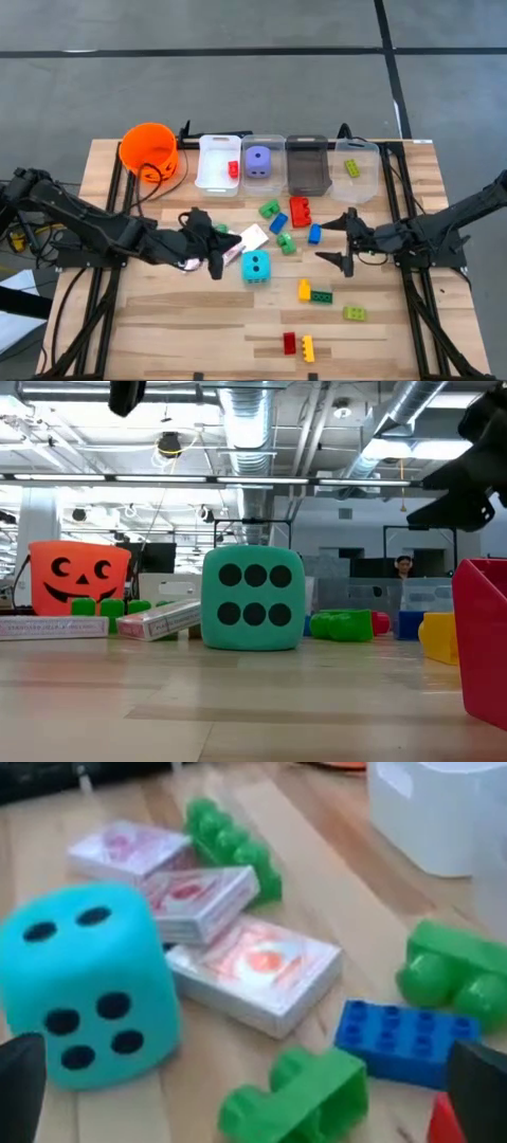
The distance of the die @ (78, 985) from the spot at (92, 815) is about 37 cm.
Of the spot at (335, 1019) and the die @ (78, 985), the shallower in depth is the die @ (78, 985).
The spot at (429, 950) appears at a camera distance of 31 cm.
The camera depth at the spot at (179, 946) is 35 cm.
Seen from the camera, of the spot at (92, 815) and the spot at (453, 774) the further one is the spot at (92, 815).
The camera's distance to the spot at (487, 1009) comes out to 28 cm.
The distance between the lens and the spot at (142, 880) is 43 cm.
